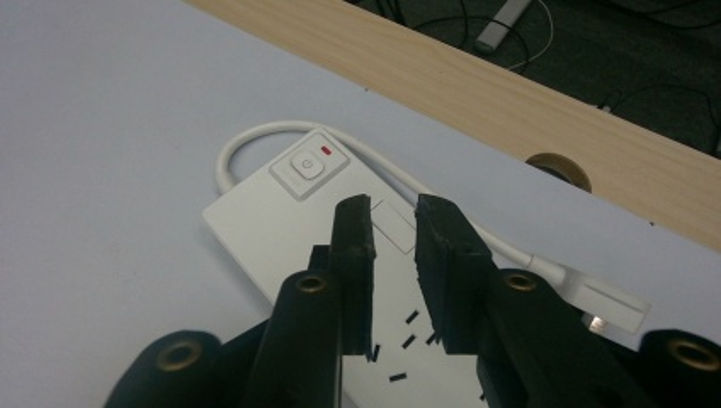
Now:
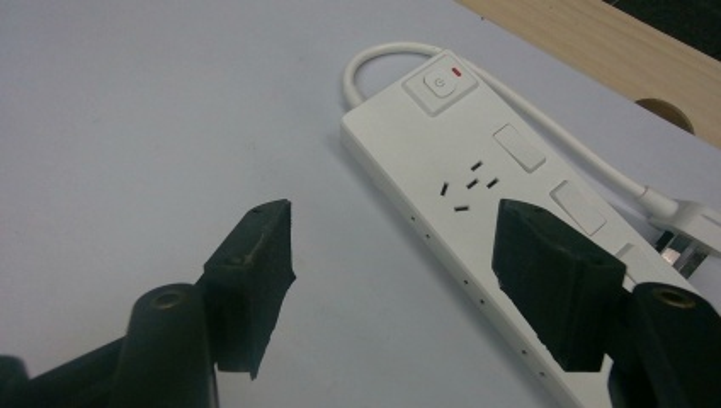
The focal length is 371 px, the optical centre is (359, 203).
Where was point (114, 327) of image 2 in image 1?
out of view
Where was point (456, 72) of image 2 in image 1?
[326, 150]
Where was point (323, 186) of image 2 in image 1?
[191, 286]
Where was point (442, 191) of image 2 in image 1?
hidden
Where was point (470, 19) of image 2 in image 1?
[353, 92]
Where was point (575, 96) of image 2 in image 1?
[462, 160]
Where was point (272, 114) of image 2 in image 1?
[140, 210]
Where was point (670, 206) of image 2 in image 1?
[558, 274]
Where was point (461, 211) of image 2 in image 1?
hidden
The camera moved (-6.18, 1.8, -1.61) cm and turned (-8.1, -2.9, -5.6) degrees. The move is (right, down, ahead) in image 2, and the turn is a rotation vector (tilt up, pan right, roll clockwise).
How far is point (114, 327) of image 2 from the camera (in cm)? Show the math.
Same point in image 1: out of view, so can't triangulate
Depth by eye ≈ 19.8 cm
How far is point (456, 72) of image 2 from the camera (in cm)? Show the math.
Same point in image 1: (326, 150)
Lens distortion: small
Without the rotation = (326, 150) rotated by (8.1, 2.9, 5.6) degrees = (352, 93)
Parallax in x = 352 - 456 = -104 px
Pixels from centre = 352 - 359 = -7 px
Depth = (focal length · move right - pixels from centre · move ahead) / parallax = (371 · (-6.18) - (-7) · (-1.61)) / (-104) = (-2292.78 - 11.27) / (-104) = -2304.05 / (-104) = 22.2 cm
